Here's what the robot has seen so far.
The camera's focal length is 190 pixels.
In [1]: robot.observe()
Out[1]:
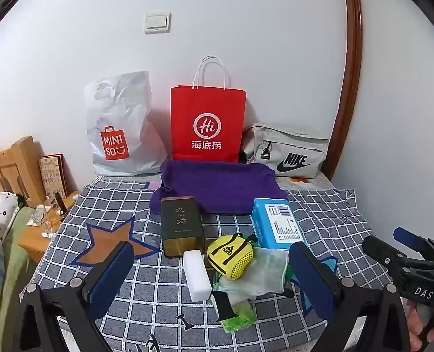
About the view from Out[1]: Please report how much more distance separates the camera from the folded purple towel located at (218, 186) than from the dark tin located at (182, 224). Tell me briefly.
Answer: Estimated 22.4 cm.
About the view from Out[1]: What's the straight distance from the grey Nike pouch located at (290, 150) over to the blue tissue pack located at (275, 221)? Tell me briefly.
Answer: Straight line: 33.3 cm.
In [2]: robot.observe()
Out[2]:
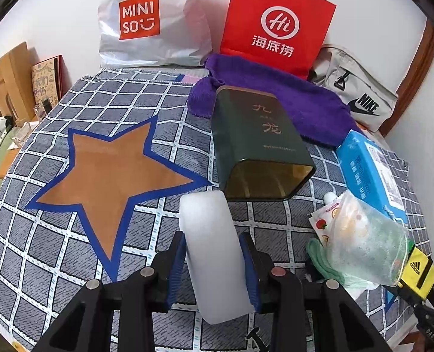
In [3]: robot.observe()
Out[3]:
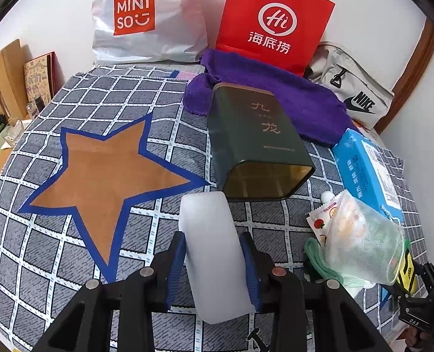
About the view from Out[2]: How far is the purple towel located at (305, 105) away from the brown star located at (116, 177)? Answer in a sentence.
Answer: I'd say 38.0 cm.
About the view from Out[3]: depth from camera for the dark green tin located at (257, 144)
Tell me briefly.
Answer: 13.9 cm, roughly.
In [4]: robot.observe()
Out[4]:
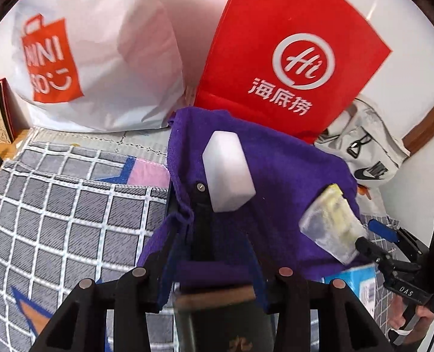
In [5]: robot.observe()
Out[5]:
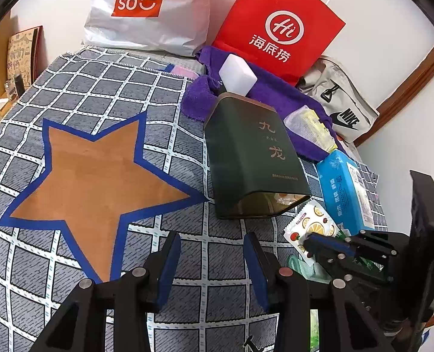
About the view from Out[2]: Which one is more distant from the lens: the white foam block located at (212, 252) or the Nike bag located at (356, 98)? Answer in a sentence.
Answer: It would be the Nike bag.
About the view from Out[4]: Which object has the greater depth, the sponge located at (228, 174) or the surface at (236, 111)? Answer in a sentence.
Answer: It would be the surface at (236, 111).
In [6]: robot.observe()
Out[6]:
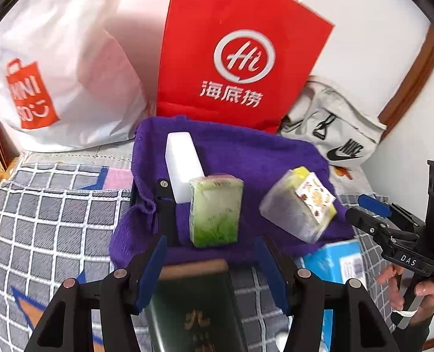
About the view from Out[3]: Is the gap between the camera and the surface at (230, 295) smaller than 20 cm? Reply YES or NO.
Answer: YES
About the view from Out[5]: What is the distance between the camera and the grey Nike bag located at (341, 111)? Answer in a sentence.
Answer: It's 41.6 cm away.
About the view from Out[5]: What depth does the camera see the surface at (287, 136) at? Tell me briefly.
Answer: Roughly 18.8 cm.
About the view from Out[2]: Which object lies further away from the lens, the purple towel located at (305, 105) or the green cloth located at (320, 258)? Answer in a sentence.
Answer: The purple towel sits farther back.
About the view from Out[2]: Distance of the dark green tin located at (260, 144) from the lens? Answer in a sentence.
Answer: It's roughly 14.2 cm from the lens.
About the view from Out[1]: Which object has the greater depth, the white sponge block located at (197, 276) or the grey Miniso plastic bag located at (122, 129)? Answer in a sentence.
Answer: The grey Miniso plastic bag is the farther one.
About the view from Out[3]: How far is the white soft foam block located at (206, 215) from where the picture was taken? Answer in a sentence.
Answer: It's 10.5 cm away.
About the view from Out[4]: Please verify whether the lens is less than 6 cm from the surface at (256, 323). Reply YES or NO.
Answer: NO
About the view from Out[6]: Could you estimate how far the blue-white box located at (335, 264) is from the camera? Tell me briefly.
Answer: Looks like 17.8 cm.
